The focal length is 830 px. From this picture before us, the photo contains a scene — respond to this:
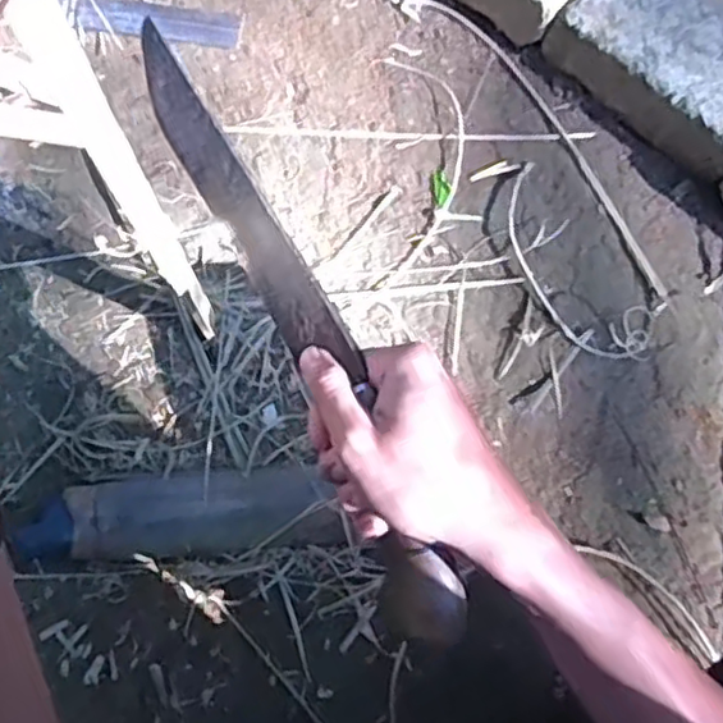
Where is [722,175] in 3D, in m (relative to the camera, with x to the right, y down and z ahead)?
(0.319, -0.168, 0.785)

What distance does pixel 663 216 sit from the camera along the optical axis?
0.814 meters

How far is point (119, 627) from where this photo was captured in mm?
639

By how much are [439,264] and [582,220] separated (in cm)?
14.6

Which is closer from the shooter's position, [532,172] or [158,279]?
[158,279]

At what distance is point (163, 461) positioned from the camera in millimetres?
677

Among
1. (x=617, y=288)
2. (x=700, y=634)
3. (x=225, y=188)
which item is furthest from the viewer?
(x=617, y=288)

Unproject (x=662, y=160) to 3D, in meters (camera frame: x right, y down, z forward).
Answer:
(0.277, -0.190, 0.814)

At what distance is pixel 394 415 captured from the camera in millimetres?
363

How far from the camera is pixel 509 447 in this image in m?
0.732

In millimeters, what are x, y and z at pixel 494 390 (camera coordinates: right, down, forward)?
(112, 25, 741)

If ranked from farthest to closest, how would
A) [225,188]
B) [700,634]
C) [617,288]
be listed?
1. [617,288]
2. [700,634]
3. [225,188]

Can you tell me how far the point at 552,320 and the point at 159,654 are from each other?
44.0 cm

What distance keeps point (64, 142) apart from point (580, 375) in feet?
1.682

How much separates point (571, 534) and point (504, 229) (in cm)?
27.6

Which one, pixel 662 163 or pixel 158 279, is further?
pixel 662 163

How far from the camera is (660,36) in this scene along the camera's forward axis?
2.534 feet

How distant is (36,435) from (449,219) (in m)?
0.414

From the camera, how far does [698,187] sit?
80.9cm

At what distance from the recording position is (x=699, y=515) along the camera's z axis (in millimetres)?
741

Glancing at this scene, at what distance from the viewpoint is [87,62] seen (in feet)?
2.507

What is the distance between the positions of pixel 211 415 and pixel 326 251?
0.185m

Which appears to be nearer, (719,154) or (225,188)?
(225,188)
